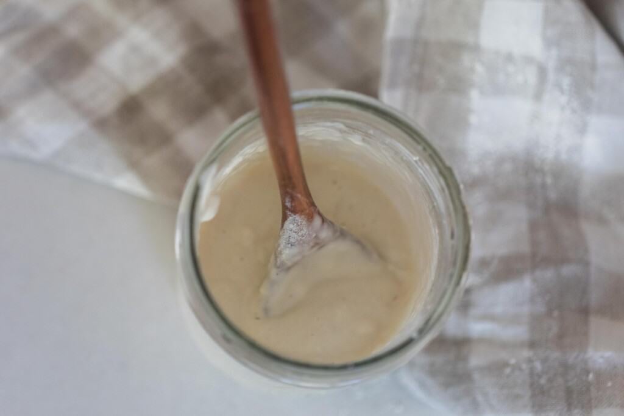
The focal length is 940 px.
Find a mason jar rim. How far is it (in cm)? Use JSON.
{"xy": [295, 366], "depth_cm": 25.4}
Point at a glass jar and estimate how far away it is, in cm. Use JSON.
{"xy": [440, 207], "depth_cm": 28.4}
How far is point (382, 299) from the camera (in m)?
0.291
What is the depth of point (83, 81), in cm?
36.4
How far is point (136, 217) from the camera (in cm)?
34.5
